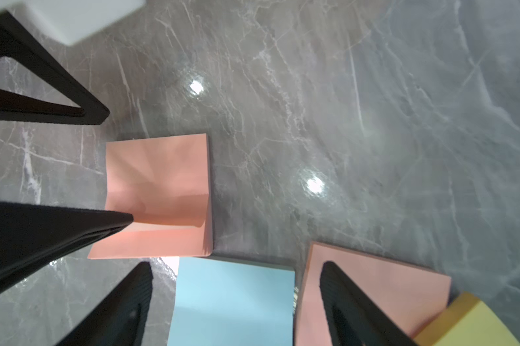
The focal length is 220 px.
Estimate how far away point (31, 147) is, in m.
0.181
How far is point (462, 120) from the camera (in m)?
0.141
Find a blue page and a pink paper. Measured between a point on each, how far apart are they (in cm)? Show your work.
Blue page: pixel (233, 311), depth: about 14.0 cm
Pink paper: pixel (159, 177), depth: about 15.7 cm
Difference in the image plane: about 9.4 cm
Depth difference = 15.7 - 14.0 = 1.7 cm
Total distance = sqrt(difference in the image plane^2 + depth difference^2) = sqrt(9.4^2 + 1.7^2) = 9.6 cm
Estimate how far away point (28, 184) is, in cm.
17.8
